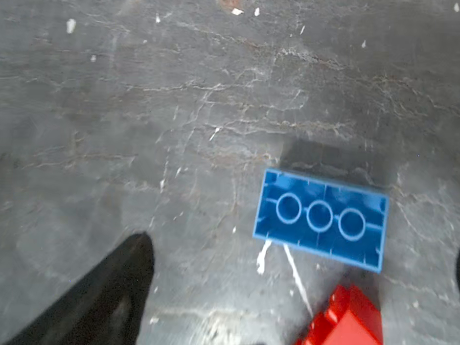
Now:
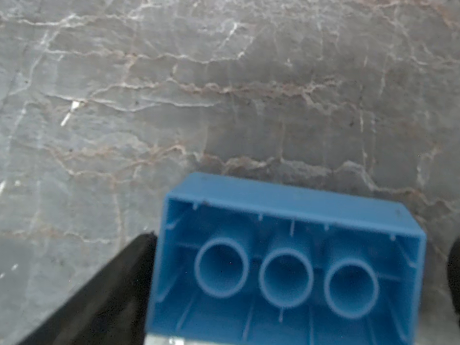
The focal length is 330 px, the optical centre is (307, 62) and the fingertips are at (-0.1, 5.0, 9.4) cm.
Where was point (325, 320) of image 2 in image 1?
[339, 242]
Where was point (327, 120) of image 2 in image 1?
[346, 144]
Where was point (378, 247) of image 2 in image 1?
[367, 206]
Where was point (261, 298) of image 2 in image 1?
[307, 226]
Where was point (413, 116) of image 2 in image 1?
[395, 144]
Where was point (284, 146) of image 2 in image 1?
[322, 157]
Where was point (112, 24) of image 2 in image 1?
[237, 89]
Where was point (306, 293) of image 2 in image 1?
[329, 225]
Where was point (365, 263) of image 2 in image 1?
[359, 212]
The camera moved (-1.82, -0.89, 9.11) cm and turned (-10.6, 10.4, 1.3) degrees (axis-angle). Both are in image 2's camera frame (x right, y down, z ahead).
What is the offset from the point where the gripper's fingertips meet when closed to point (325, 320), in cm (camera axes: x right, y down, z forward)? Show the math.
Same point in image 1: (339, 242)
Lens distortion: small
With the camera's turn undone = (339, 242) rotated by (10.6, -10.4, -1.3) degrees = (282, 169)
Disparity in y = 169 - 320 = -151 px
Pixels from centre = 169 - 62 = 107 px
Depth = (focal length * move down - pixels from centre * move ahead) / disparity = (330 * (-0.89) - 107 * 9.11) / (-151) = (-293.7 - 974.77) / (-151) = -1268.47 / (-151) = 8.4 cm
Right of the camera ≈ 0.5 cm
Down from the camera ≈ 6.2 cm
From the fingertips = (right, down, depth) - fingertips = (0.5, 6.2, 8.4) - (-0.1, 5.0, 9.4) = (0.6, 1.2, -1.0) cm
Between the fingers? yes
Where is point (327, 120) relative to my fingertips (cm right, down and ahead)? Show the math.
Same point in image 1: (346, 144)
Lens distortion: small
With the camera's turn undone = (346, 144) rotated by (10.6, -10.4, -1.3) degrees = (287, 81)
Disparity in x = 287 - 327 = -40 px
Pixels from centre = 287 - 307 = -20 px
Depth = (focal length * move right - pixels from centre * move ahead) / disparity = (330 * (-1.82) - (-20) * 9.11) / (-40) = (-600.6 - (-182.2)) / (-40) = -418.4 / (-40) = 10.5 cm
Right of the camera = (x - centre x) * depth / focal length = (327 - 307) * 10.5 / 330 = 0.6 cm
Down from the camera = (y - centre y) * depth / focal length = (120 - 62) * 10.5 / 330 = 1.8 cm
From the fingertips = (right, down, depth) - fingertips = (0.6, 1.8, 10.5) - (-0.1, 5.0, 9.4) = (0.7, -3.2, 1.1) cm
Between the fingers? no
